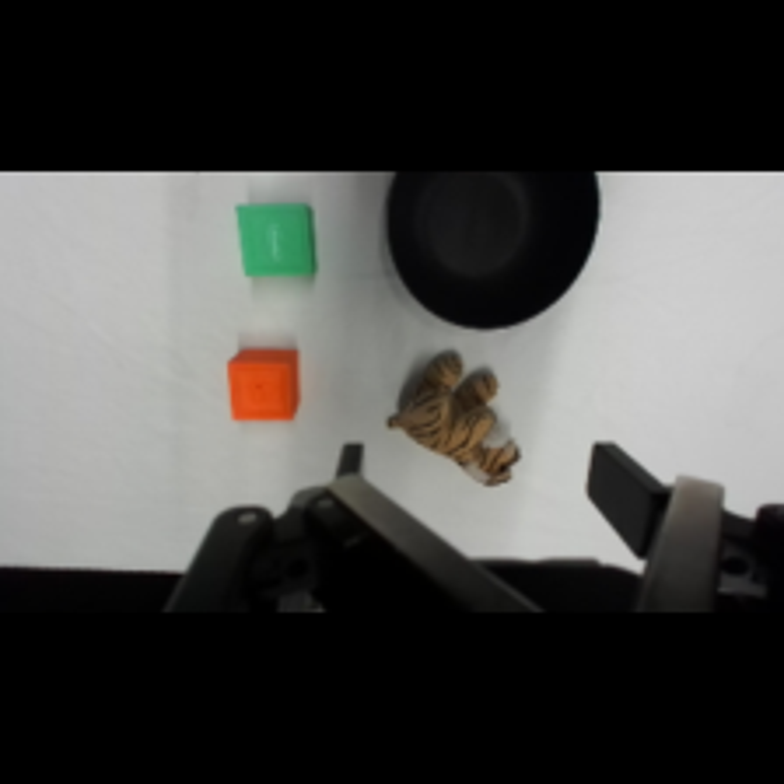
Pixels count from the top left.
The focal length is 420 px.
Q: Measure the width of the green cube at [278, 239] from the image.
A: 0.056 m.
